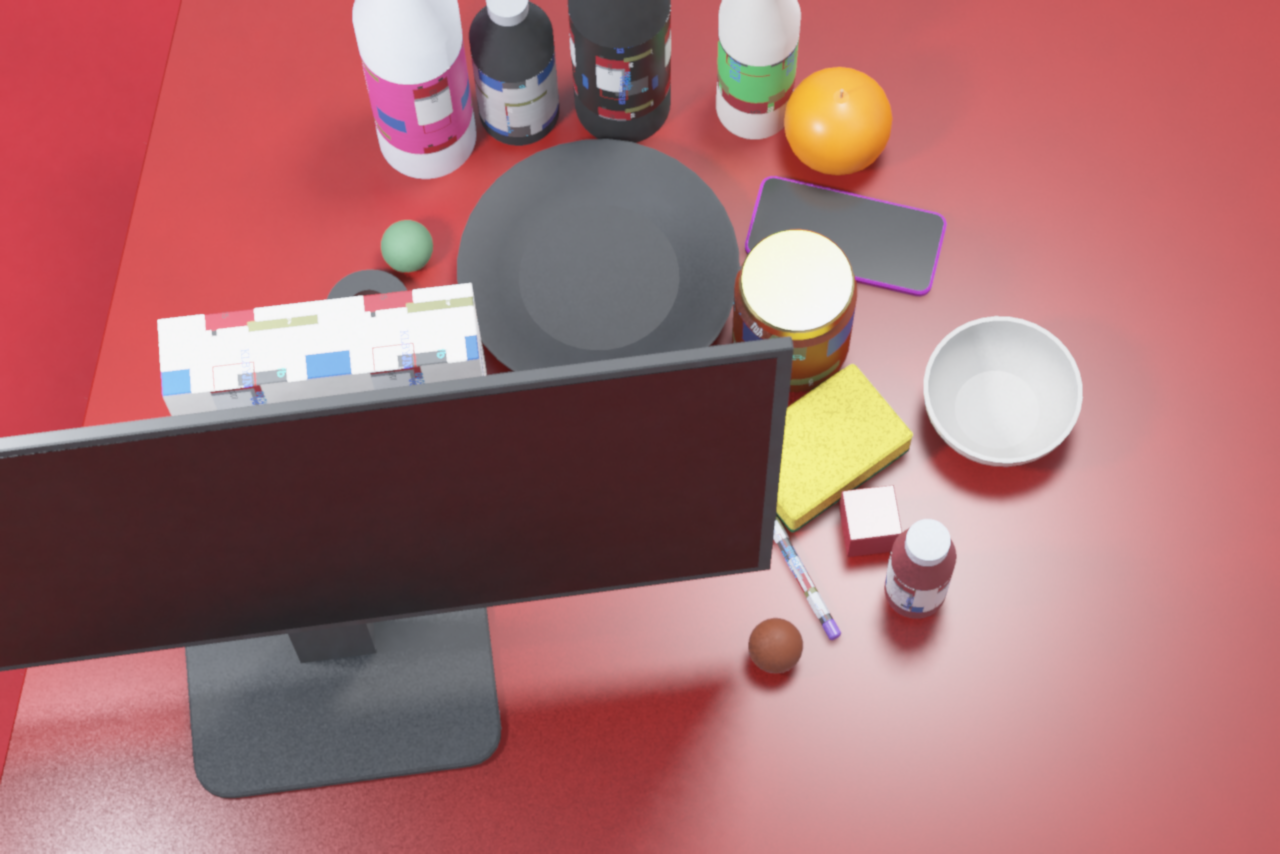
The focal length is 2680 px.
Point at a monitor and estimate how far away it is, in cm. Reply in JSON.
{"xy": [380, 545], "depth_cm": 169.6}
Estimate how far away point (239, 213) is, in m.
2.08
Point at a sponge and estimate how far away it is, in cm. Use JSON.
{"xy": [836, 445], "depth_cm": 196.6}
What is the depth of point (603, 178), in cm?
207.2
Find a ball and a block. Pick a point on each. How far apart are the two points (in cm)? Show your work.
Ball: pixel (775, 645), depth ≈ 190.2 cm
Block: pixel (869, 520), depth ≈ 193.7 cm
Gap across the image ≈ 11.2 cm
Depth gap = 193.7 − 190.2 = 3.5 cm
Total distance = √(gap across the image² + depth gap²) = √(11.2² + 3.5²) = 11.7 cm
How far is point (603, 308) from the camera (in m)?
2.04
